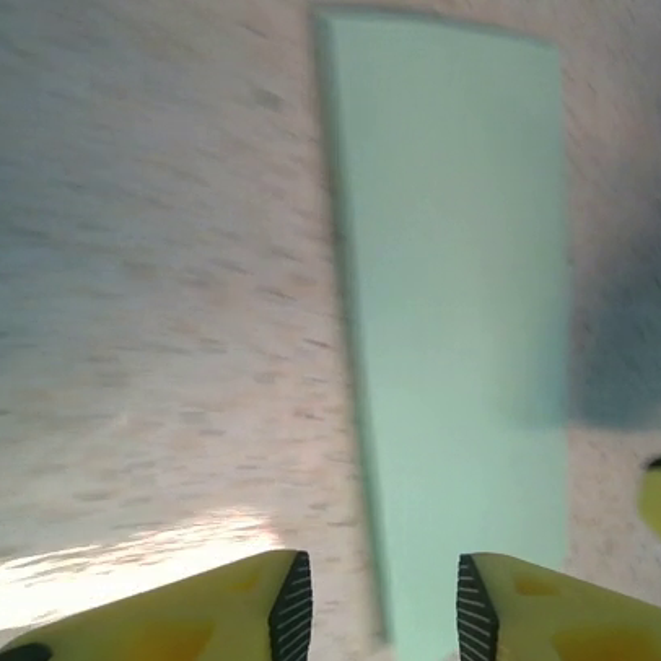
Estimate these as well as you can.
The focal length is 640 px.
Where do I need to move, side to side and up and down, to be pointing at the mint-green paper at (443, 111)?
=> 16mm to the right and 50mm up
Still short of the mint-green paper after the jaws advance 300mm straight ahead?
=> no
